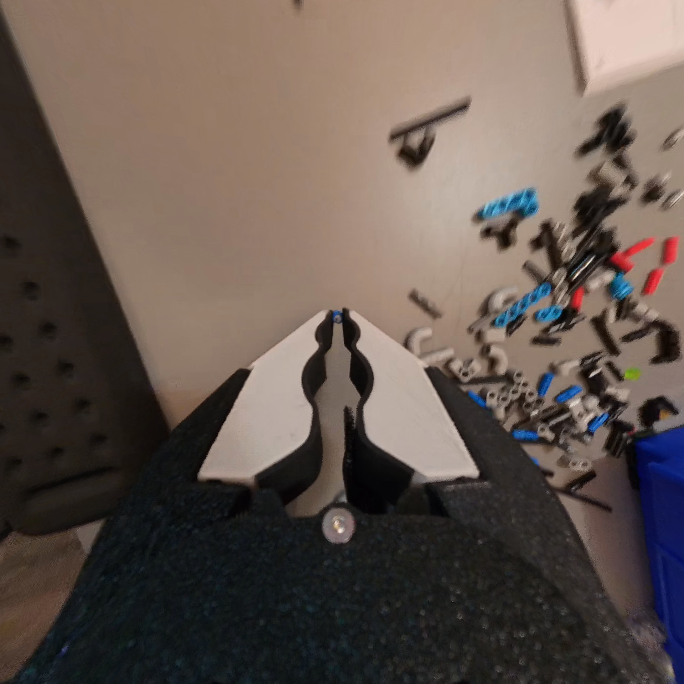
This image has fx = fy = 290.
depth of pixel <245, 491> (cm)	6
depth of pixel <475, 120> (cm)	16
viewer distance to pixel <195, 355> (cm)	18
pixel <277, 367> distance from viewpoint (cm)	10
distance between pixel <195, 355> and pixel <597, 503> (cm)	30
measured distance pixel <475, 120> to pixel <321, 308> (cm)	14
